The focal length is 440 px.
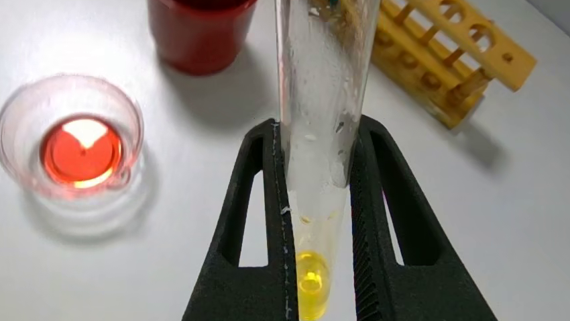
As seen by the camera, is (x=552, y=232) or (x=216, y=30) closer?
(x=216, y=30)

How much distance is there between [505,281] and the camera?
36.2 centimetres

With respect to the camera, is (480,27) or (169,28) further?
(480,27)

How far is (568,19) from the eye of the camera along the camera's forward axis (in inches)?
18.78

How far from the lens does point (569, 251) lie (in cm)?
38.8

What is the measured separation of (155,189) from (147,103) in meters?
0.069

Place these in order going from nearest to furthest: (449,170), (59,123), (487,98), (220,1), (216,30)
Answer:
(216,30) < (59,123) < (220,1) < (449,170) < (487,98)

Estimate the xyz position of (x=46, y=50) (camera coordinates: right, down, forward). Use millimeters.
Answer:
(-183, -85, 329)

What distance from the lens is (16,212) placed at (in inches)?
11.32

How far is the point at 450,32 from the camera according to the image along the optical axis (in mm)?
324

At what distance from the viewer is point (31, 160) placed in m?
0.301

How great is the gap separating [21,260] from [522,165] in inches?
16.36

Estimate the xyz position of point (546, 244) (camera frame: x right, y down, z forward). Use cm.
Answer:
(22.8, 7.3, 38.4)

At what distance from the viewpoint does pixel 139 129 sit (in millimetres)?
295

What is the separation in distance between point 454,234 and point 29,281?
0.316 meters

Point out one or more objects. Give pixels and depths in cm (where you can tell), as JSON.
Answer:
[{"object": "yellow tube", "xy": [327, 71]}, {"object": "container", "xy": [70, 135], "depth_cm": 31.4}]

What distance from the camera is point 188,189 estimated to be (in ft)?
1.057

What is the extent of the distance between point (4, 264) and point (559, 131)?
48.7 centimetres
